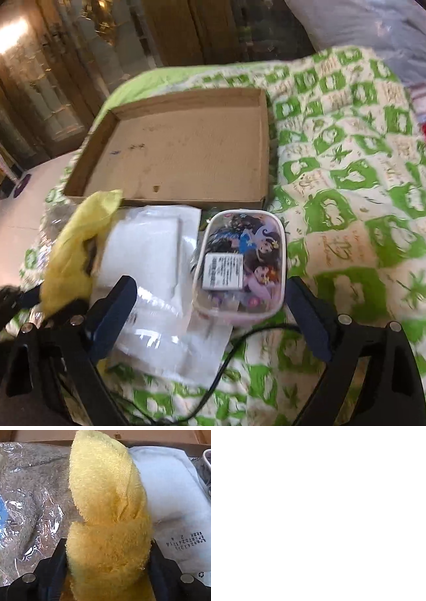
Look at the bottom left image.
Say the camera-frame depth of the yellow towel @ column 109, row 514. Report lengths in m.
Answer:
Around 0.10 m
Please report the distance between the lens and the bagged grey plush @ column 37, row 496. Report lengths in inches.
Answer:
Around 5 in
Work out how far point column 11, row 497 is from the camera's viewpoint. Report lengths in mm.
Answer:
Around 126 mm
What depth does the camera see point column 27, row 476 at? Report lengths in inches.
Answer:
Around 5 in
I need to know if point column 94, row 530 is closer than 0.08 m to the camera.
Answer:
No
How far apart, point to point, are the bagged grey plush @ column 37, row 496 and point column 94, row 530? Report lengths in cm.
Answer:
Around 6 cm
